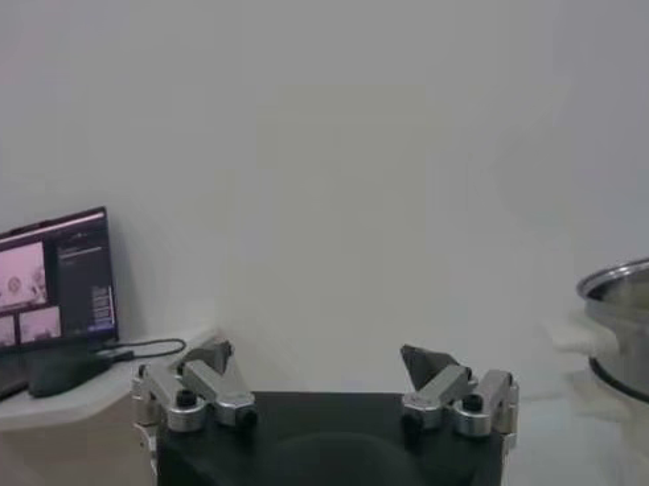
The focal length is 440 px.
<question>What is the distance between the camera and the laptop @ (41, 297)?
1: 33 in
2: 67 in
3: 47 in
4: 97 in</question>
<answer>1</answer>
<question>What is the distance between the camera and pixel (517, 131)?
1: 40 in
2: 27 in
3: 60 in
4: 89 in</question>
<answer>2</answer>
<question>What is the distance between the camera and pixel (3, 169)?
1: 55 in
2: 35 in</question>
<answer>2</answer>
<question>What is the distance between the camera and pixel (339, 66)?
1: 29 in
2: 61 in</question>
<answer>1</answer>
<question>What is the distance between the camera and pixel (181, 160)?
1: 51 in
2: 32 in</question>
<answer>2</answer>
